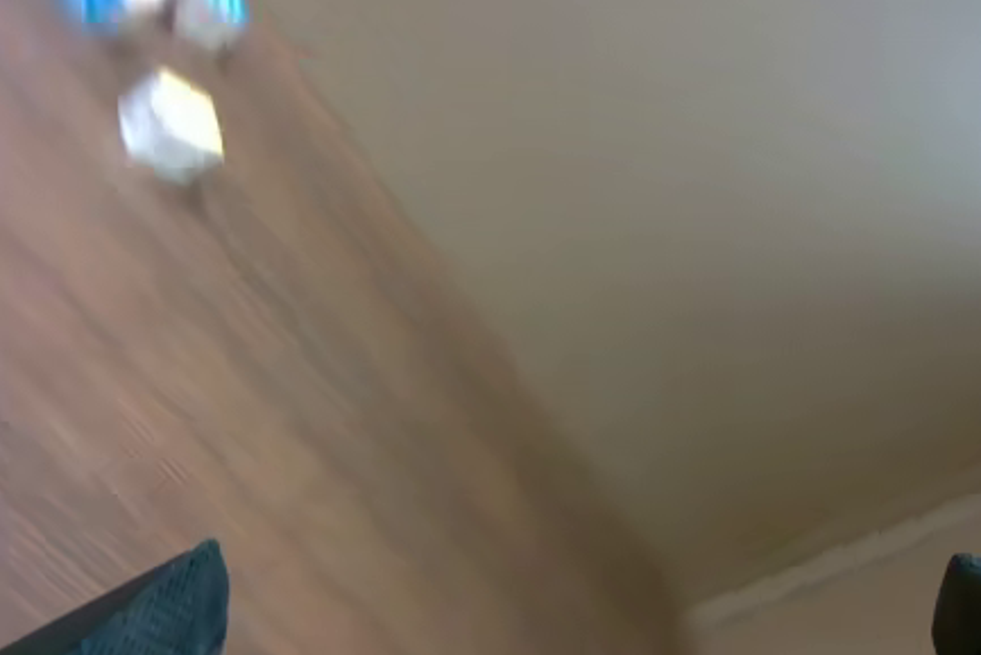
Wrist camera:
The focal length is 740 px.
**Question:** width check, the bird cube at 168,114 vs 3 inches: is it wider
Write 1 for yes and 0 for no.
**Answer:** 0

